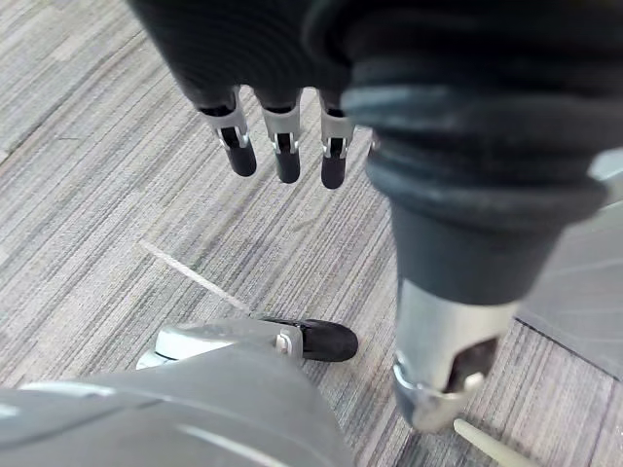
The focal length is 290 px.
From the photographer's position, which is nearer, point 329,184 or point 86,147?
point 329,184

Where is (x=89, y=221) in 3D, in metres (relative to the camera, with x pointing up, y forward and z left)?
(0.041, 0.565, 0.441)

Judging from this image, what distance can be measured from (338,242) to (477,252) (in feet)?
1.751

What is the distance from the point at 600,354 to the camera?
51.5 cm

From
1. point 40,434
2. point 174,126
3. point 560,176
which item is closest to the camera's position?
point 560,176

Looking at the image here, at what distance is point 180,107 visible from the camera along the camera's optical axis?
2.116ft

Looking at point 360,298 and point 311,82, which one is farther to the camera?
point 360,298

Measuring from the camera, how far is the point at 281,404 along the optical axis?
6.83 inches

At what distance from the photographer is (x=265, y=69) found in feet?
0.203

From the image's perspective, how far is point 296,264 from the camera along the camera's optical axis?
578mm

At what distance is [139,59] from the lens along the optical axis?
0.666 meters

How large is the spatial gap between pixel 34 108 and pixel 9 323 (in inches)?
17.42

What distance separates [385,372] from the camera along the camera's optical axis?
21.12 inches

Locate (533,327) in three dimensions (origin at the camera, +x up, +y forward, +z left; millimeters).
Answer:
(-164, 566, -419)

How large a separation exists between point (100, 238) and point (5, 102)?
0.387 m

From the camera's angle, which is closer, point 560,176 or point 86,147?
point 560,176

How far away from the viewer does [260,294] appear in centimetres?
55.6

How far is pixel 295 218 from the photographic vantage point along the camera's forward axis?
60.3 cm

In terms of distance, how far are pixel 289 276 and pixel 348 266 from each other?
0.395ft

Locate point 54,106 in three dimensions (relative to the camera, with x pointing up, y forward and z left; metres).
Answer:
(0.289, 0.618, 0.560)

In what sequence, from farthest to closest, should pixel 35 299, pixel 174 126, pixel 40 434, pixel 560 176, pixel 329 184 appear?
pixel 174 126 > pixel 35 299 > pixel 329 184 > pixel 40 434 > pixel 560 176

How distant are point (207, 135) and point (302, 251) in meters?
0.327

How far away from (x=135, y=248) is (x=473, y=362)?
616 millimetres
